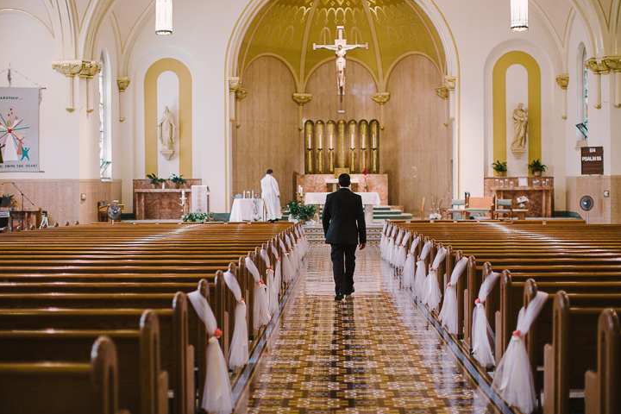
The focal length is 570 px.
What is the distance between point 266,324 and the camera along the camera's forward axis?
555cm

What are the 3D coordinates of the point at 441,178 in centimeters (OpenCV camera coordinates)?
(425, -94, 1845)

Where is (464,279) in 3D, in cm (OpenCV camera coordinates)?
(133, 62, 489)

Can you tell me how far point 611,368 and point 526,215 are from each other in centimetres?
1533

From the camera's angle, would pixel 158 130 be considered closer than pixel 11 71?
No

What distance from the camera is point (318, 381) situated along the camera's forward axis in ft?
12.7

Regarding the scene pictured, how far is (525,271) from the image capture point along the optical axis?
4.17 metres

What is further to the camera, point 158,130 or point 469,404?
point 158,130

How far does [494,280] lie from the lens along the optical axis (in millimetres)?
3785

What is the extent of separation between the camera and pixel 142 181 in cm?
1696

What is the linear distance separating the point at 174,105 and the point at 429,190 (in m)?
8.66

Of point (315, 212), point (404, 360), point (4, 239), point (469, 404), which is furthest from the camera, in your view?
point (315, 212)

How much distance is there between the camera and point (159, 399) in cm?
235

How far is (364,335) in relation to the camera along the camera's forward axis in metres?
5.13

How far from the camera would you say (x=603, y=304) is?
307 cm

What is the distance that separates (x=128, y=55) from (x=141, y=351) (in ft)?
53.0

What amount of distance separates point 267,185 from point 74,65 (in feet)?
17.9

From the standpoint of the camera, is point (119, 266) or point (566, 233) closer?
point (119, 266)

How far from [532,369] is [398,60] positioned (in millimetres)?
17595

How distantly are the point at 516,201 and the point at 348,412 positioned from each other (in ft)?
47.5

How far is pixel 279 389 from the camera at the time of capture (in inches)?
148

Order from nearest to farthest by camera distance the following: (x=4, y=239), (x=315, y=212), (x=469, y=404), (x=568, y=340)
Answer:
1. (x=568, y=340)
2. (x=469, y=404)
3. (x=4, y=239)
4. (x=315, y=212)

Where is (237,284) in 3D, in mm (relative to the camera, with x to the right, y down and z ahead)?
(-497, 527, 3889)
